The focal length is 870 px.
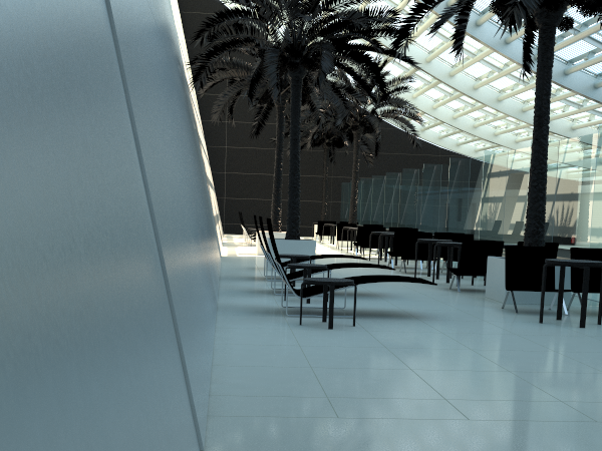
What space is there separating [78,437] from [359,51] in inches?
686

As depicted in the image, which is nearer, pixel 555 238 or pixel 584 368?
pixel 584 368

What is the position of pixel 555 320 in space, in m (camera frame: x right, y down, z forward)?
(3.20, 1.20, 10.97)

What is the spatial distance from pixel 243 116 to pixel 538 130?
3078cm

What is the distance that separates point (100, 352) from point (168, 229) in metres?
3.00

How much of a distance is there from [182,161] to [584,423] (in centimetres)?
525

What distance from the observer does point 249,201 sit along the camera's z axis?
43.4 m

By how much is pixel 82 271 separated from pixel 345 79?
97.4 ft

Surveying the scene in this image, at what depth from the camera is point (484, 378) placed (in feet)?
22.2

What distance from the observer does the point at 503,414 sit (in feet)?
18.2

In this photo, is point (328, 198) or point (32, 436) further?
point (328, 198)

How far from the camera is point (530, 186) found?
13.5 metres

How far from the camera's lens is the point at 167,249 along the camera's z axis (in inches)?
186

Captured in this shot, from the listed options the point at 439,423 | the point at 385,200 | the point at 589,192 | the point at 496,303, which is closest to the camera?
the point at 439,423

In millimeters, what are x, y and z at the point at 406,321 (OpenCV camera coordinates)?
(1255, 1139, 10323)

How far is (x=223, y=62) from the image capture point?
78.0 ft

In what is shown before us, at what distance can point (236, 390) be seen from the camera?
5.99 meters

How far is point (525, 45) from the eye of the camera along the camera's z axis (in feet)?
49.9

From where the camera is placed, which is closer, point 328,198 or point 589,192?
point 589,192

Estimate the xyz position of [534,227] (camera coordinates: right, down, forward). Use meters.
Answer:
(3.53, 0.04, 13.36)

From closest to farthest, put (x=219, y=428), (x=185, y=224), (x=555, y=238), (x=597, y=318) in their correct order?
(x=219, y=428) < (x=185, y=224) < (x=597, y=318) < (x=555, y=238)

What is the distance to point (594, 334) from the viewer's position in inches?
383

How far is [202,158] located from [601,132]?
40.1 ft
